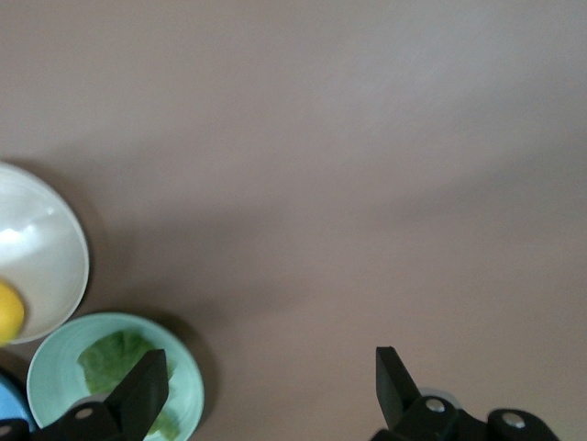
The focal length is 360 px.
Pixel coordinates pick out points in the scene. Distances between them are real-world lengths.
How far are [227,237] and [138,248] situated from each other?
3.98 inches

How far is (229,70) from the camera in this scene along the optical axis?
36.0 cm

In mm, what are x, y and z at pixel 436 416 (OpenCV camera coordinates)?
(39, 54, 98)

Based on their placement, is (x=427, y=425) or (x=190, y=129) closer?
(x=427, y=425)

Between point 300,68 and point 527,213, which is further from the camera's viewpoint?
point 527,213

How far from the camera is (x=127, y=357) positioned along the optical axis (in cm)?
39.6

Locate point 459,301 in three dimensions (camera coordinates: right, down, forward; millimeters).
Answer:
(192, 94, 416)

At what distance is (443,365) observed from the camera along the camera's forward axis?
432 millimetres

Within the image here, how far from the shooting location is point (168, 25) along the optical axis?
13.77 inches

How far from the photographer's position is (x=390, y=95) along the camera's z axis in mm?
368

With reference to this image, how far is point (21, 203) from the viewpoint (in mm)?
371

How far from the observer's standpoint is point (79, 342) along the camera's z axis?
0.400 meters

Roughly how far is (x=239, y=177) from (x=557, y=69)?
35.0 cm

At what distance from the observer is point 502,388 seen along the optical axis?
44.0 cm

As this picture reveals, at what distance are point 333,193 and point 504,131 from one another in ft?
0.639

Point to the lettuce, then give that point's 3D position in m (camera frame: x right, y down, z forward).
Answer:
(114, 359), at (-0.204, 0.155, 0.395)

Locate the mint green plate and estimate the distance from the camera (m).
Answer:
(55,367), 0.406 m

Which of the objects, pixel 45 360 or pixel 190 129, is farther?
pixel 45 360

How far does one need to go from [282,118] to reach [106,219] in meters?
0.221
